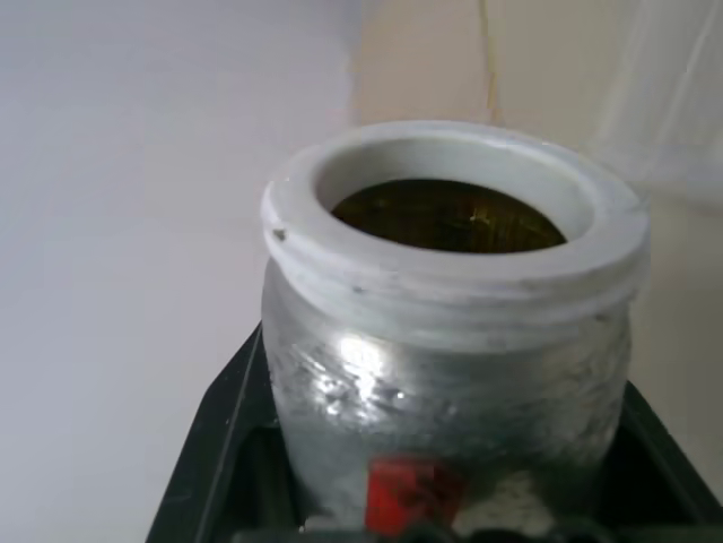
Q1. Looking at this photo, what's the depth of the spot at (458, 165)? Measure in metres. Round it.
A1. 0.07 metres

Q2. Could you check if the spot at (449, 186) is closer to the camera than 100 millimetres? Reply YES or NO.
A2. YES

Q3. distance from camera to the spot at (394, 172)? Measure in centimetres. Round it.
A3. 7 centimetres

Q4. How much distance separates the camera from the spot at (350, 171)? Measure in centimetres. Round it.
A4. 7 centimetres

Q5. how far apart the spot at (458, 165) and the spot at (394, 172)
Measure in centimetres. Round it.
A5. 1 centimetre

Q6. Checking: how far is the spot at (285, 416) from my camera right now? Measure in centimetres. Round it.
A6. 6 centimetres

